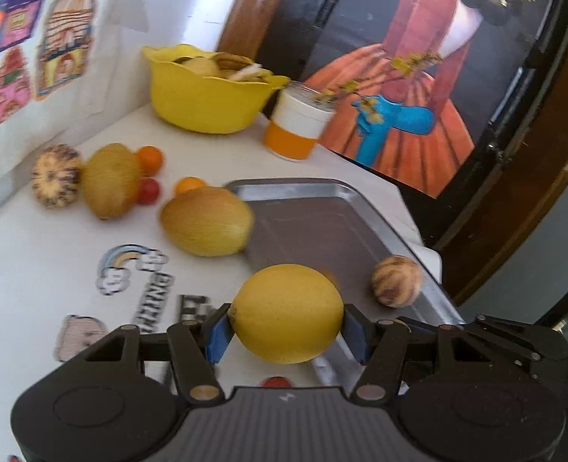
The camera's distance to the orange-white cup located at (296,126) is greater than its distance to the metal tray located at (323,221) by 5.5 cm.
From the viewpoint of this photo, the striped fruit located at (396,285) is 23.9 cm away.
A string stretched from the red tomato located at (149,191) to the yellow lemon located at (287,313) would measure 17.5 cm.
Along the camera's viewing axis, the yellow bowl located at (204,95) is 30.5 cm out.
